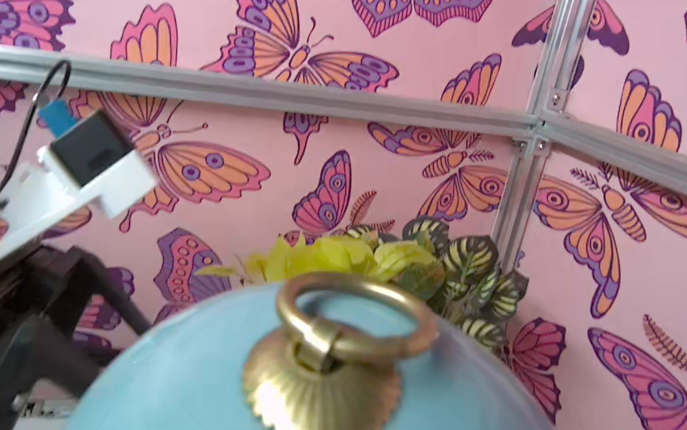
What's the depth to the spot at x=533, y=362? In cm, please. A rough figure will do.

~72 centimetres.

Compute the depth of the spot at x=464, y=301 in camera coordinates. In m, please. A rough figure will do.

~0.57 metres.

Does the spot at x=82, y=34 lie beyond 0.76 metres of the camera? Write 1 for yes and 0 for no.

0

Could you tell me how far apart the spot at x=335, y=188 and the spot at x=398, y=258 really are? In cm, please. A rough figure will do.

~22 centimetres.

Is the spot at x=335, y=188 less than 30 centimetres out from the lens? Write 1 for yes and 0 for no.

0

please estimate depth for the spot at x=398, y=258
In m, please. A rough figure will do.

~0.47 metres.

